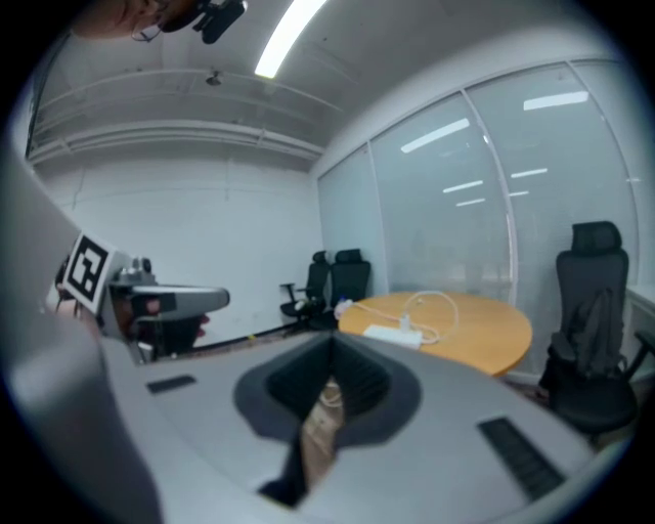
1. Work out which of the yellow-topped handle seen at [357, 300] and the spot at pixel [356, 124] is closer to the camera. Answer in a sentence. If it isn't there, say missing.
missing
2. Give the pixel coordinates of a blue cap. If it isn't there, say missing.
missing
